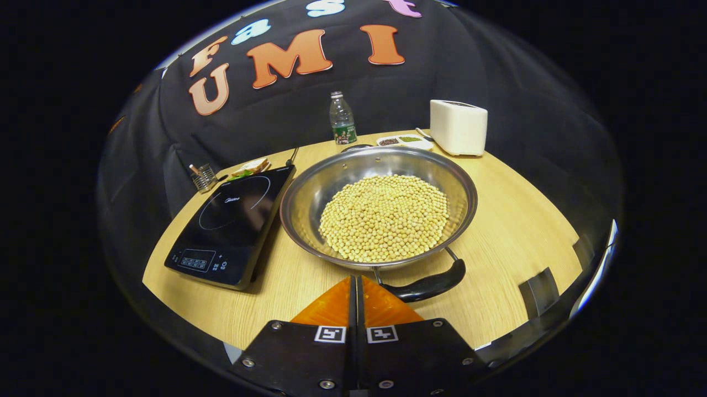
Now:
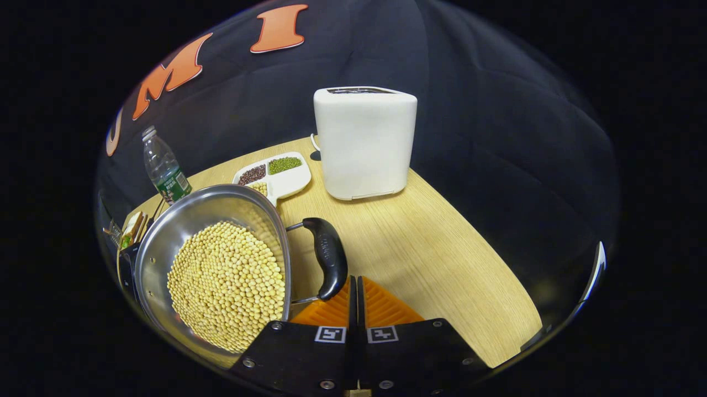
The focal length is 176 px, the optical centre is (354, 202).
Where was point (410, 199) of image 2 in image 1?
[488, 162]
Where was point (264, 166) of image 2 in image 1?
[395, 139]
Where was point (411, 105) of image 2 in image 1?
[484, 115]
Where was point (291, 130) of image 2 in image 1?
[400, 124]
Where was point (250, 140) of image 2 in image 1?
[371, 126]
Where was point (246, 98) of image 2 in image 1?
[371, 96]
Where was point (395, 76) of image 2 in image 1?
[466, 92]
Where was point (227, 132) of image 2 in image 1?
[355, 117]
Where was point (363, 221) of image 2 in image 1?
[464, 163]
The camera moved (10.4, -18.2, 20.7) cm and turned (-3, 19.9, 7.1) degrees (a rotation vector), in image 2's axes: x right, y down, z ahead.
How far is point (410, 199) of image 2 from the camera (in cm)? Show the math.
In image 1: (488, 162)
Lens distortion: too large to triangulate
Depth ≈ 24.1 cm
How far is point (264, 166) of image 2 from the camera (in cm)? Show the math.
In image 1: (395, 139)
Lens distortion: too large to triangulate
Depth ≈ 31.6 cm
